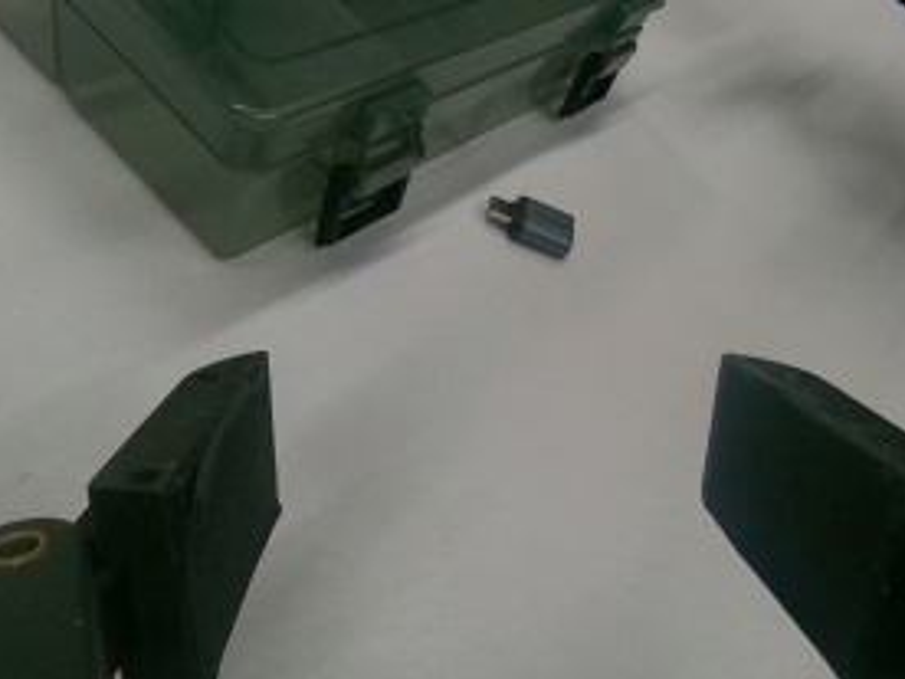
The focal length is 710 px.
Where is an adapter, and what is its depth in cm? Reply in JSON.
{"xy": [529, 227], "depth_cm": 20.8}
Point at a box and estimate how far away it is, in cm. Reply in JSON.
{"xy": [283, 83], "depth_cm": 14.3}
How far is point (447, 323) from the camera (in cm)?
18.8
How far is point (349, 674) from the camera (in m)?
0.14
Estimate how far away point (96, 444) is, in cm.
14.0
